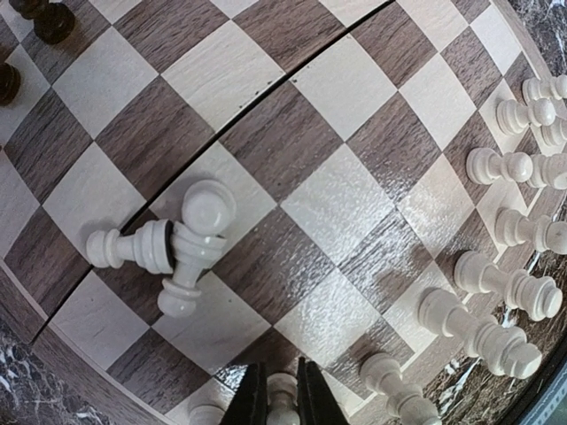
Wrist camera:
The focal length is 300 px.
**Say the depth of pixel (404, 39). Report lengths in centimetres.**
9.8 centimetres

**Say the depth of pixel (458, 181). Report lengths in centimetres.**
10.8 centimetres

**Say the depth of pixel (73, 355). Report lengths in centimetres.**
9.1 centimetres

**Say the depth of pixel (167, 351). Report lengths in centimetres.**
9.7 centimetres

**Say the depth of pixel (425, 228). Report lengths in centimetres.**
10.8 centimetres

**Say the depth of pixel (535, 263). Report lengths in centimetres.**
15.5 centimetres

